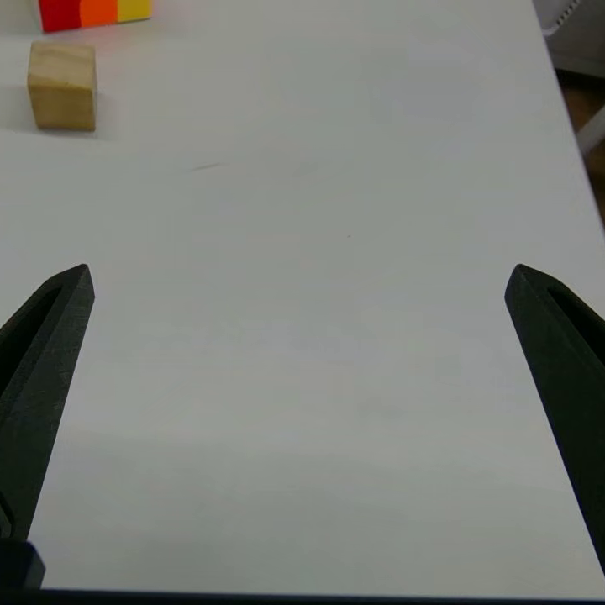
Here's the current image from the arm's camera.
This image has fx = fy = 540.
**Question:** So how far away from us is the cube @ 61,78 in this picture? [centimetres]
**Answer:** 23.4 cm

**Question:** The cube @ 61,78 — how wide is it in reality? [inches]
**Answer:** 1.1 in

